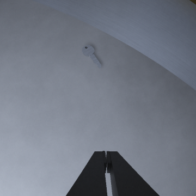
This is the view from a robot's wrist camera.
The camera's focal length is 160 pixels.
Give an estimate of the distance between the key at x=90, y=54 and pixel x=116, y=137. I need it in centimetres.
Close to 13.0 centimetres.
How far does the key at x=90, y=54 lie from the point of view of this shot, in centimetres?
The camera is 24.2 centimetres from the key at x=90, y=54.
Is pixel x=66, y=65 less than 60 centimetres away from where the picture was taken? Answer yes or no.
Yes
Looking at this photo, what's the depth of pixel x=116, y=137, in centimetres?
It's 21.7 centimetres away.
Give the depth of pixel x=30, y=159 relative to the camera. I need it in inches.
About 7.6 inches.
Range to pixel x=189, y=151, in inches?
The depth is 8.8 inches.
